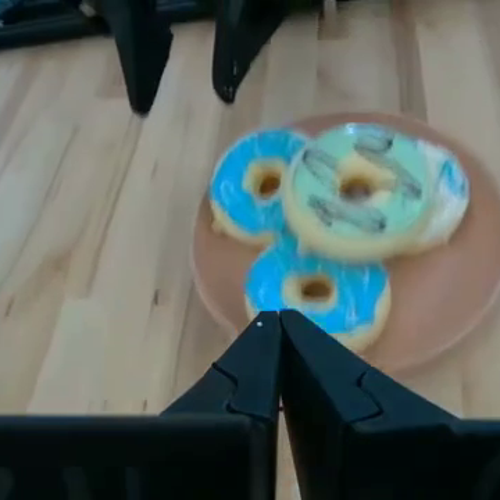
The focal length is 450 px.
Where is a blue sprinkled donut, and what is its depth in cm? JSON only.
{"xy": [252, 168], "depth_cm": 29.5}
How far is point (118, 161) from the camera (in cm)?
38.5
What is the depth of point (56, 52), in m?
0.497
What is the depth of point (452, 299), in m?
0.260
